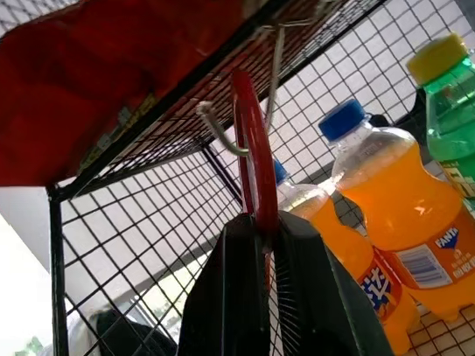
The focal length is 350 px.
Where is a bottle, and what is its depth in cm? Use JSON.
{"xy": [446, 262], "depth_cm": 20.4}
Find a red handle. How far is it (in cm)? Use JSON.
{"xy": [265, 206], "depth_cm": 8.7}
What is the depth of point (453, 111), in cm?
19.4
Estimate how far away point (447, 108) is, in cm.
19.6
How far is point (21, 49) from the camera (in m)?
0.083
